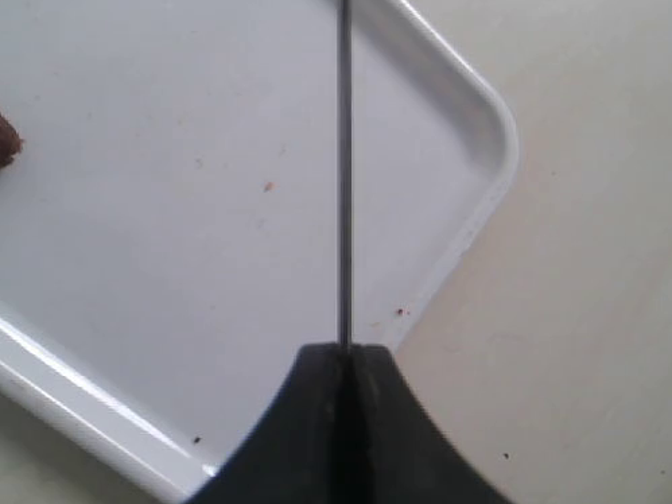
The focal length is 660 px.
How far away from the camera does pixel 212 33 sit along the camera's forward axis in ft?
0.78

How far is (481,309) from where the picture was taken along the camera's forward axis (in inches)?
10.85

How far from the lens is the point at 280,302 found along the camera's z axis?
24.6 centimetres

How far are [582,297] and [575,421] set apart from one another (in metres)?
0.05

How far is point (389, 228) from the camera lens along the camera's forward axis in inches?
10.27

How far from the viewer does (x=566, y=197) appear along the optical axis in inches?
11.41

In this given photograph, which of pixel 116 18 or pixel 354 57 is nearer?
pixel 116 18

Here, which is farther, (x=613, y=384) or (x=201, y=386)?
(x=613, y=384)

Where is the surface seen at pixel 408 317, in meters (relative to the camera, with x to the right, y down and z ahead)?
(0.028, 0.025, 0.256)

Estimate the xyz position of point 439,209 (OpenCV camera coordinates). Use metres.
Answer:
(0.042, -0.017, 0.268)

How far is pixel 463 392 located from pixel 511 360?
25 millimetres

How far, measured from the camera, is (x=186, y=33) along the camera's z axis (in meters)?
0.23

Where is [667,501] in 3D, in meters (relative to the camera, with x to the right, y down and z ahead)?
(0.149, 0.112, 0.306)

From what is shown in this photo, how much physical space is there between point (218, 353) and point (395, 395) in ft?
0.50

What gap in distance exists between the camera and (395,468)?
79mm

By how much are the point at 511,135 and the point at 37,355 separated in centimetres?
19.5

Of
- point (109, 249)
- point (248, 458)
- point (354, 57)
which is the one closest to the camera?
point (248, 458)

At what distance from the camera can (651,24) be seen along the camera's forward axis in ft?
1.00

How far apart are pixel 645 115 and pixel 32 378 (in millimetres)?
275

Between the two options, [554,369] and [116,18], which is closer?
[116,18]

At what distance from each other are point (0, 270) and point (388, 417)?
0.17 metres

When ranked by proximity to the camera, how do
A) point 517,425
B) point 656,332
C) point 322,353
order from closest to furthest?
point 322,353
point 517,425
point 656,332

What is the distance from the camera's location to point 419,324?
10.48 inches
